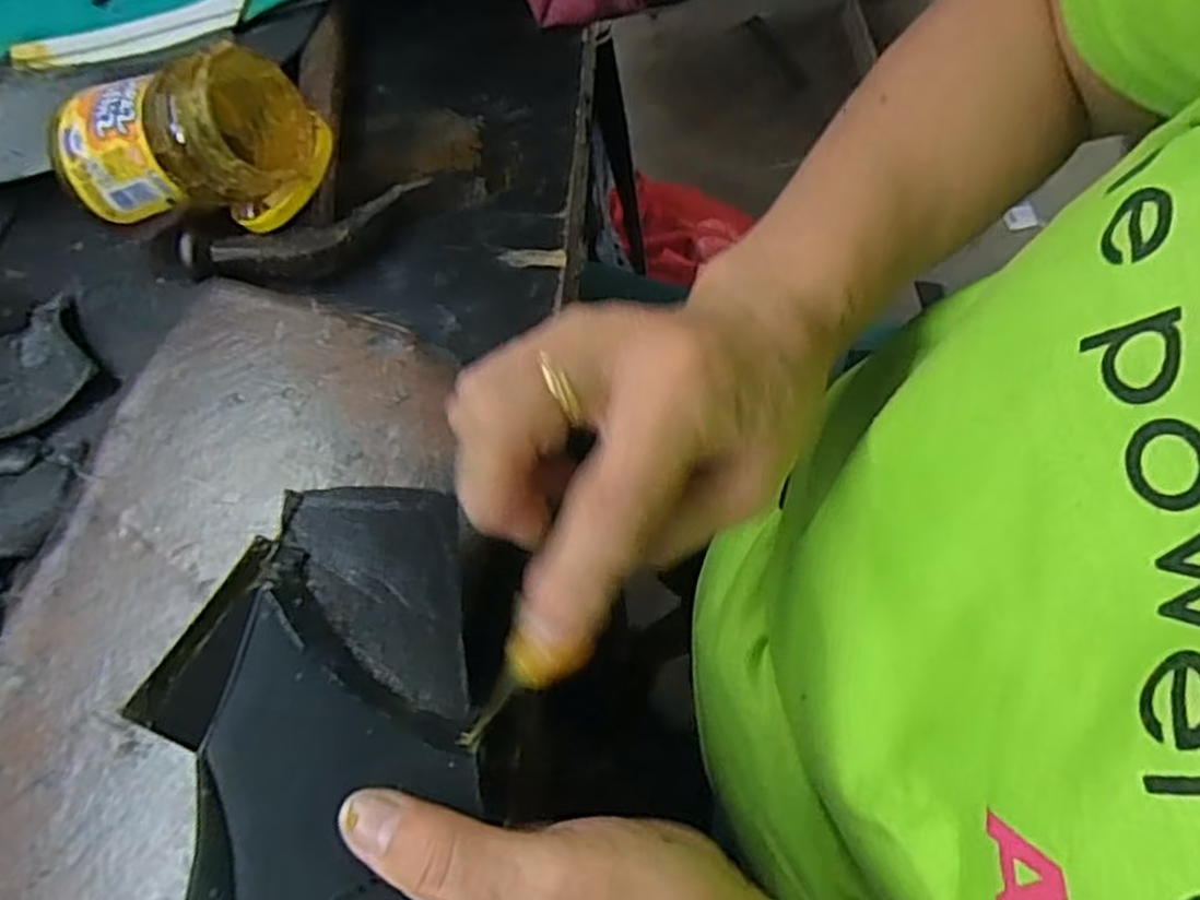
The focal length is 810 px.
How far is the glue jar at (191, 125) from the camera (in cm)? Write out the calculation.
Endpoints: (49, 136), (333, 136)
Physical span ≈ 12.4 cm
Span in the image = 333 − 49 = 284 px
Distance from the camera = focal length × physical span ÷ span in the image = 810 × 12.4 ÷ 284 = 35.4 cm
